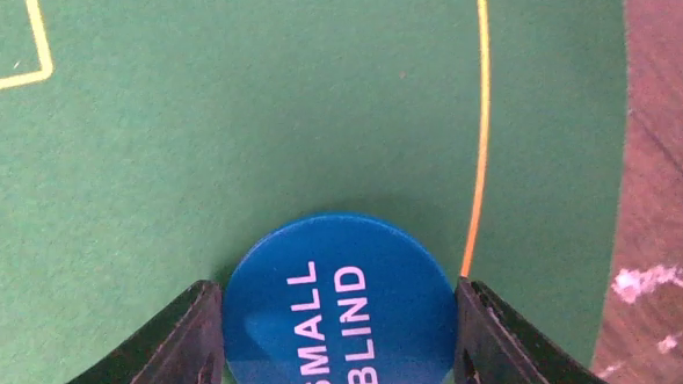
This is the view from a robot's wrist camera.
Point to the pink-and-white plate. I'd need a view that shows the pink-and-white plate, and this one doesn't.
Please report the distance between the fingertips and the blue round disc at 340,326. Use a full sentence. The distance from the fingertips to the blue round disc at 340,326 is 0.006 m.
